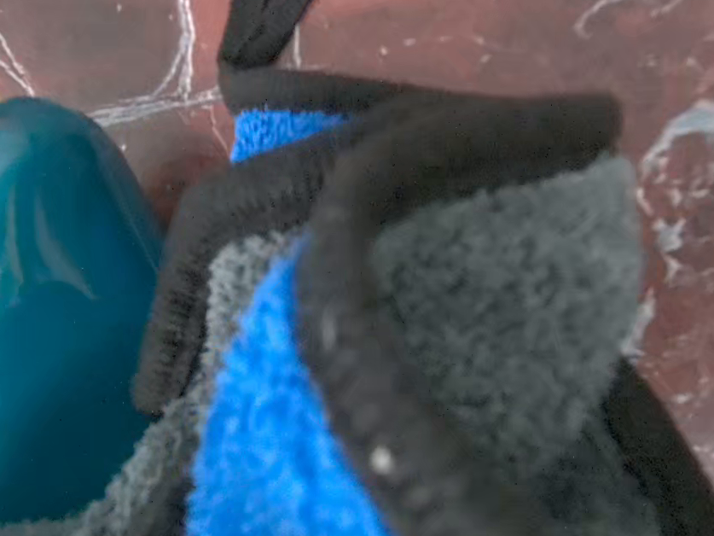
Q: distance camera the spot at (x=417, y=67)
A: Approximately 132mm.
Q: What is the distance between the camera and the spot at (x=466, y=61)?
A: Approximately 129mm.
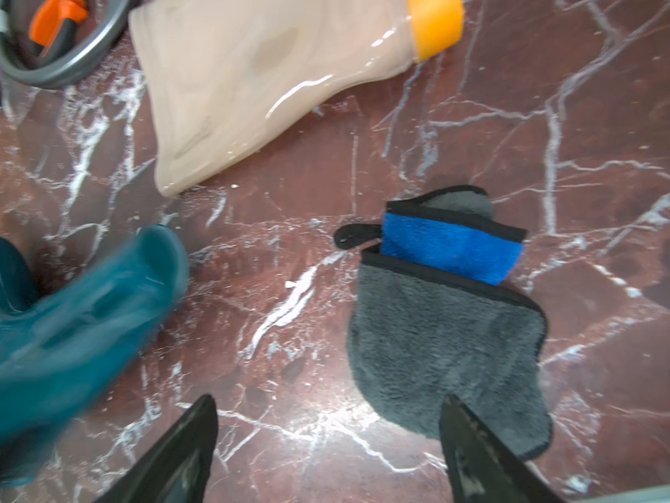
Q: distance camera the dark grey cloth at (x=444, y=340)
A: Approximately 161mm.
Q: What is the distance between the camera and the spot at (x=636, y=321)?
A: Approximately 184mm.
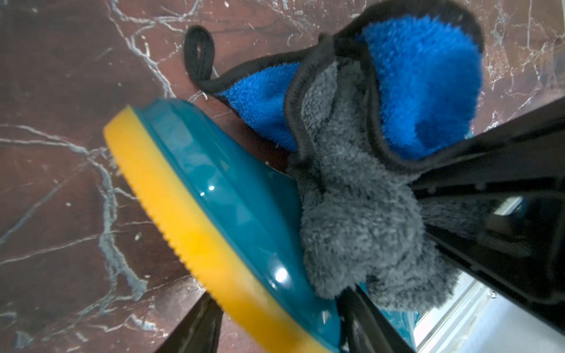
Q: distance camera the spot at (x=167, y=277)
A: Approximately 123mm.
Q: What is the distance between the camera and the spot at (x=292, y=114)?
A: Approximately 86mm.
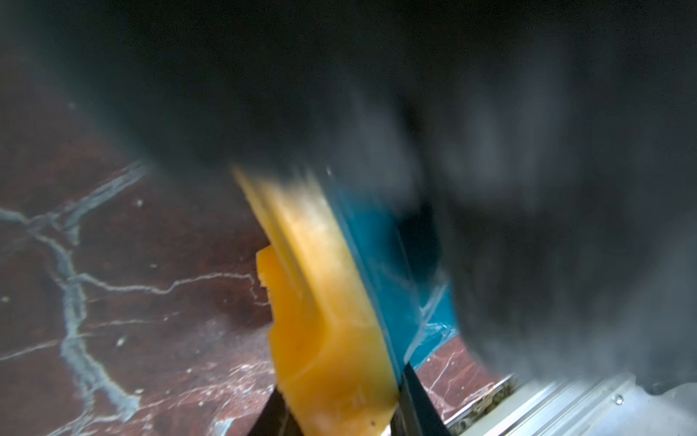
Q: distance camera the spot at (x=372, y=423)
A: Approximately 63mm.
Q: What is the distance between the camera and the spot at (x=603, y=395)?
A: Approximately 240mm.
